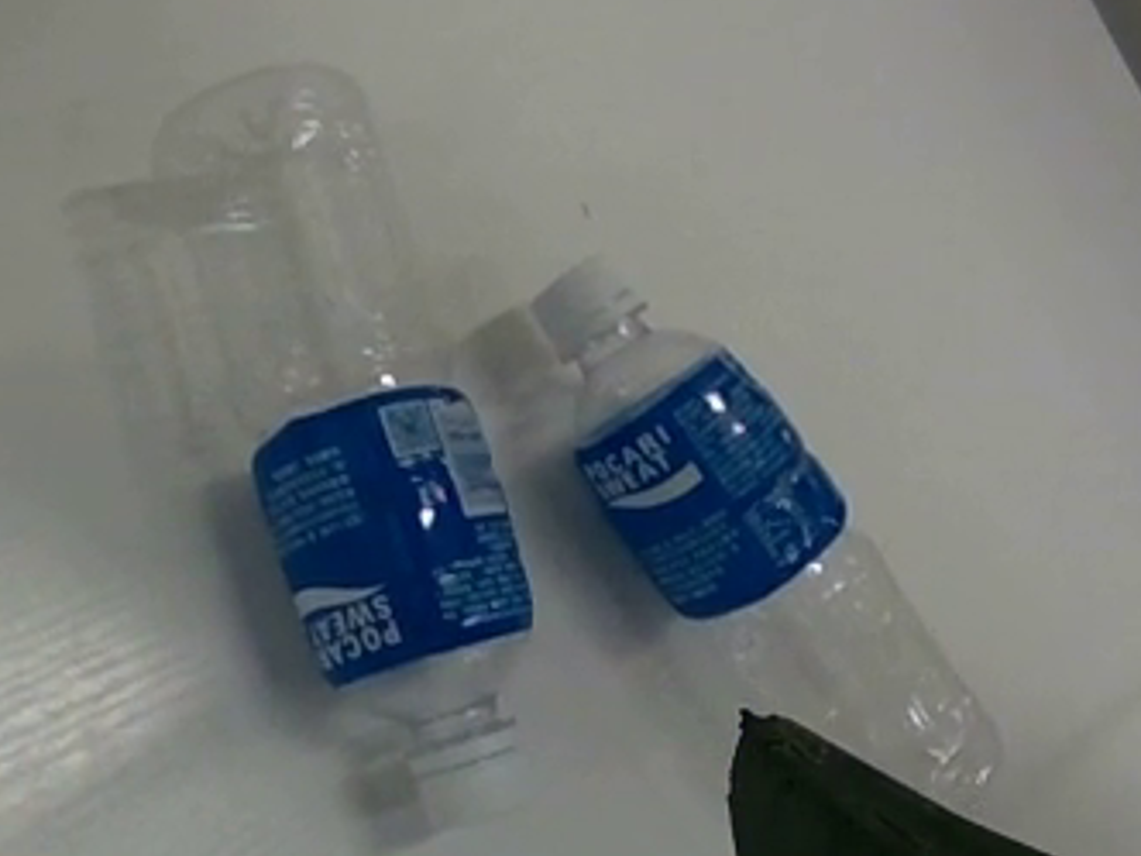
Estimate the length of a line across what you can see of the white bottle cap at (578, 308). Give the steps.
Physical size ≈ 2.8 cm
Opposite edges: (544, 333), (620, 279)
Size in the image = √((620 − 544)² + (333 − 279)²) = 93 px
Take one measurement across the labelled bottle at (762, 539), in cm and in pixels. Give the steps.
Physical size ≈ 6.2 cm
Opposite edges: (671, 600), (837, 490)
Size in the image = √((837 − 671)² + (600 − 490)²) = 199 px
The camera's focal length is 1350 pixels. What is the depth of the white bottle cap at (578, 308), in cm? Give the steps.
Depth = focal length × physical size / size in the image = 1350 × 2.8 / 93 = 40.6 cm
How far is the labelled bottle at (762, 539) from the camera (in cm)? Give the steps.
Depth = focal length × physical size / size in the image = 1350 × 6.2 / 199 = 42.1 cm
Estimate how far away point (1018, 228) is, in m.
0.59
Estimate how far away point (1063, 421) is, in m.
0.57
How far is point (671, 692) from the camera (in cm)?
44.1
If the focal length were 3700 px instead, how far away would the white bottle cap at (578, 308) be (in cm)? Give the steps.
Depth = focal length × physical size / size in the image = 3700 × 2.8 / 93 = 111.4 cm
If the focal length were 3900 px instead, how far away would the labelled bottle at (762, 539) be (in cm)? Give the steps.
Depth = focal length × physical size / size in the image = 3900 × 6.2 / 199 = 121.5 cm
